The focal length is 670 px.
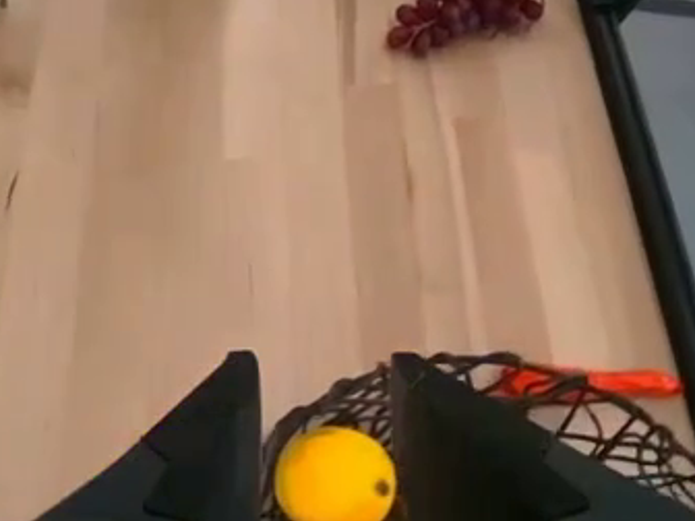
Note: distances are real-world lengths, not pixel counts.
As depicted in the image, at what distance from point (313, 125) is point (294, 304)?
152mm

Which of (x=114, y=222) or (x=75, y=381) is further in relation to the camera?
(x=114, y=222)

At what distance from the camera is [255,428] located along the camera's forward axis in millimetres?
83

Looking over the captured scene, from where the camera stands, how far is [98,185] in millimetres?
453

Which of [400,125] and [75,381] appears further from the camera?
[400,125]

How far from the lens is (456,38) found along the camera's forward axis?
1.978 ft

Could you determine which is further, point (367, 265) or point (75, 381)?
point (367, 265)

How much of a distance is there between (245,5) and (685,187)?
1.503 m

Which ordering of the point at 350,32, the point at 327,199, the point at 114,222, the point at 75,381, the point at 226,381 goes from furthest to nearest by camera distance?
the point at 350,32
the point at 327,199
the point at 114,222
the point at 75,381
the point at 226,381

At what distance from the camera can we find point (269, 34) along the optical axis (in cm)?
55.1

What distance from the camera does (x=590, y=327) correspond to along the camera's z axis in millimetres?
516

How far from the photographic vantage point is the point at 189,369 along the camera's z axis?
0.418m

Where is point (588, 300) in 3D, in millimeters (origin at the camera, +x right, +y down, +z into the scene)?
(179, 30, 527)

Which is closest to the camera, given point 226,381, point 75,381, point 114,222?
point 226,381

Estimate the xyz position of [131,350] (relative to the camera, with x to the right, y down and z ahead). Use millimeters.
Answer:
(-137, 57, 413)

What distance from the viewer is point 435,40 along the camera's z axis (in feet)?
1.907

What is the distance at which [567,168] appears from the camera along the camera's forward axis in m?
0.576

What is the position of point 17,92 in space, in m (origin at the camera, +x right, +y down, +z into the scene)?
(-0.240, -0.123, 0.465)

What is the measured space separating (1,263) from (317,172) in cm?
23.2

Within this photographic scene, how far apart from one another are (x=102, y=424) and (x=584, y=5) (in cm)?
57.0

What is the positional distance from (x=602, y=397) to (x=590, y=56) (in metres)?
0.327

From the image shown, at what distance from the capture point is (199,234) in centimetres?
45.9

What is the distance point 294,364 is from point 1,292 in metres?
0.194
